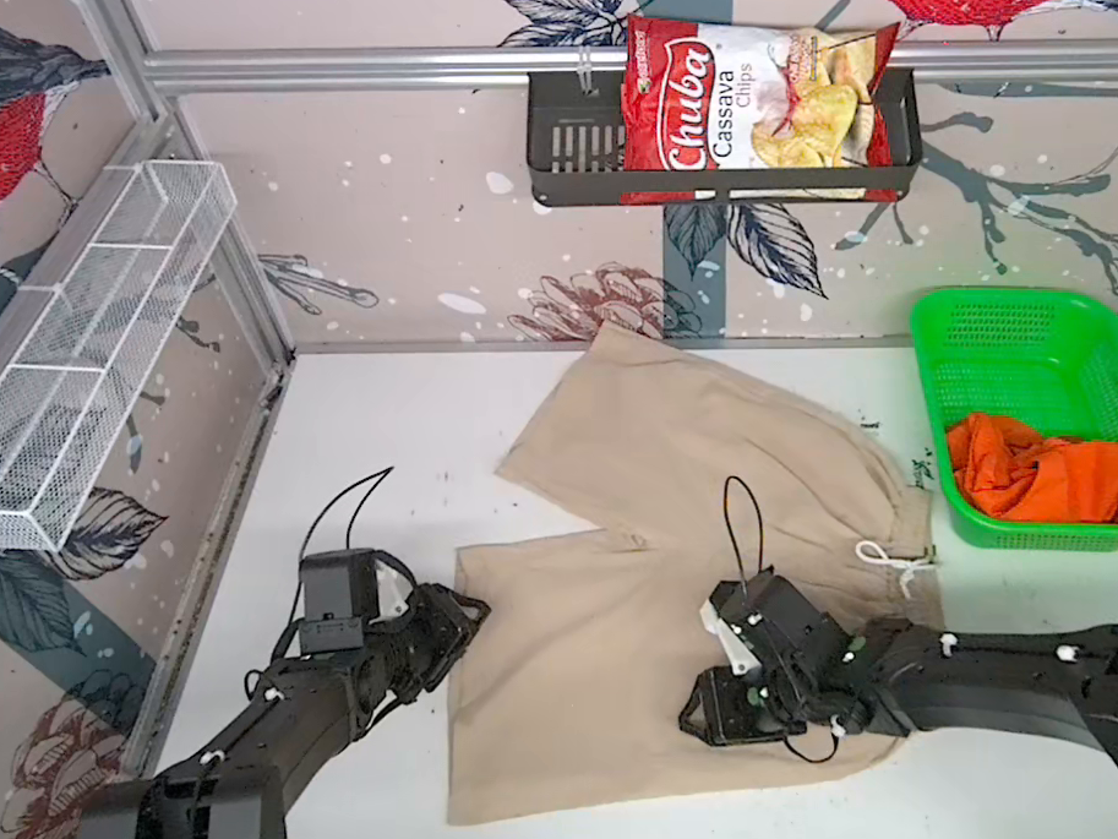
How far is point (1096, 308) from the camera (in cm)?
114.1
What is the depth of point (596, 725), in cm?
87.8
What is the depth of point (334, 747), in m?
0.62
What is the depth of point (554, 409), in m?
1.16
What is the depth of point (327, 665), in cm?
66.9
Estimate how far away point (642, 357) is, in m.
1.23
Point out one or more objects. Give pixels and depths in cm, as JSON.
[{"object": "orange shorts", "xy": [1003, 467], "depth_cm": 96.9}, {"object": "green plastic basket", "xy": [1054, 364], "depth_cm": 119.4}]
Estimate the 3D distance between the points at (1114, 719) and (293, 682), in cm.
53.0
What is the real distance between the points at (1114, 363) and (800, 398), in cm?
39.0
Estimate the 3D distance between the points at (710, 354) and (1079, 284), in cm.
50.7
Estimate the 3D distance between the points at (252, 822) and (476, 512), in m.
0.61
